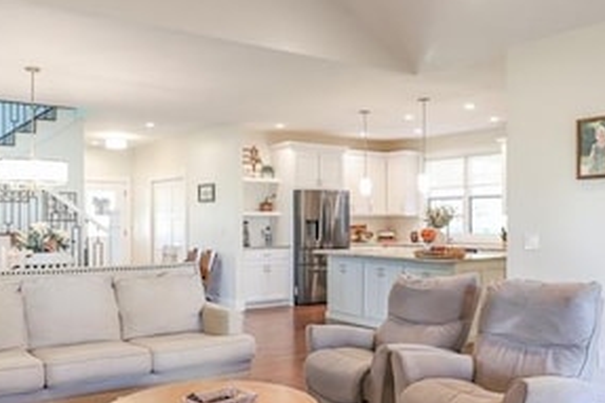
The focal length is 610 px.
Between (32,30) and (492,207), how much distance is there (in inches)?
251

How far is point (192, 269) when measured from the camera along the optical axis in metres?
4.65

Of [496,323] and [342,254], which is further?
[342,254]

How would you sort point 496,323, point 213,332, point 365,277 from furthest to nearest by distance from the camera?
point 365,277 > point 213,332 > point 496,323

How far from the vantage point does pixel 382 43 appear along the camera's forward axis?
216 inches

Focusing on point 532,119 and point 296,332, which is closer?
point 532,119

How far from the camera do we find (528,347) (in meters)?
3.10

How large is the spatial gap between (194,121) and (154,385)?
5123 mm

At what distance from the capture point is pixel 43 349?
12.4ft

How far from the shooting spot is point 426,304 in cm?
360

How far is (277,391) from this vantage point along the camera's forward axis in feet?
9.59

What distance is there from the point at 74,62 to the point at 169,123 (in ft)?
10.9

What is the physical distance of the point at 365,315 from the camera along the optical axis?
677cm

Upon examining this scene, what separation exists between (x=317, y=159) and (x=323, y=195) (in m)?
0.57

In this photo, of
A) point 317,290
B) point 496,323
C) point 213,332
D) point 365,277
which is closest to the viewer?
point 496,323

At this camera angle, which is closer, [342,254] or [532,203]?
[532,203]

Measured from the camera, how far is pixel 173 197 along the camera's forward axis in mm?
10166

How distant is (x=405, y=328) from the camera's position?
366 cm

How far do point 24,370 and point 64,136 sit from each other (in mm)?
4936

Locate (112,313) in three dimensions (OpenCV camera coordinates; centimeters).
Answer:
(-126, 76, 411)

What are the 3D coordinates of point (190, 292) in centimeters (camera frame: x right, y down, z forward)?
(-80, 66, 443)

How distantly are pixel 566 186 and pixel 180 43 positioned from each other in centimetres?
308

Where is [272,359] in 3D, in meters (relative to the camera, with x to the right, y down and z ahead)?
(-0.26, 1.41, 5.37)
